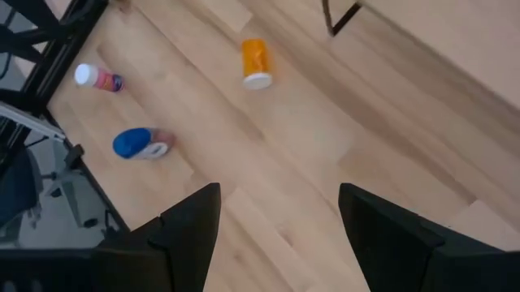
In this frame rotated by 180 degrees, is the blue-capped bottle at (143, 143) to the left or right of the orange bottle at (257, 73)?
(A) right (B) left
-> A
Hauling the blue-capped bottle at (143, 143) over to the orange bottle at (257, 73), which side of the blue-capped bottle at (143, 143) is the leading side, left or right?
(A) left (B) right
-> B
